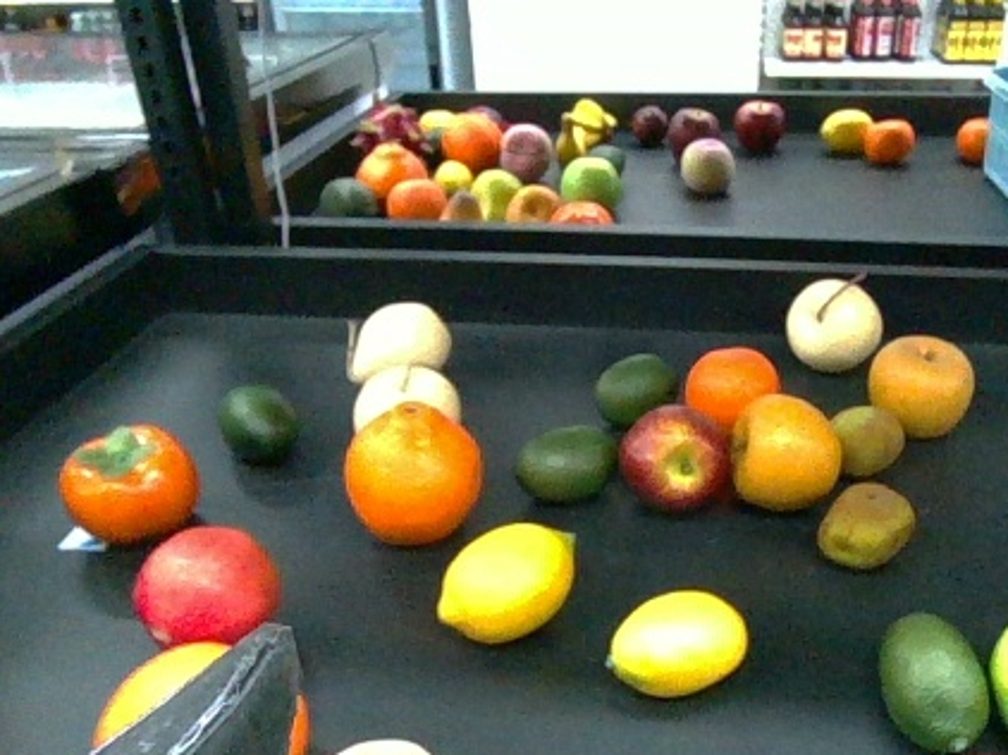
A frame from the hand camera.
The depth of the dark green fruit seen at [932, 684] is 55.8 centimeters.
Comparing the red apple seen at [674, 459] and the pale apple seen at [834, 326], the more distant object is the pale apple.
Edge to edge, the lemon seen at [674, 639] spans 8.9 centimeters.
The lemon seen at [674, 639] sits 59.1 centimeters from the camera.
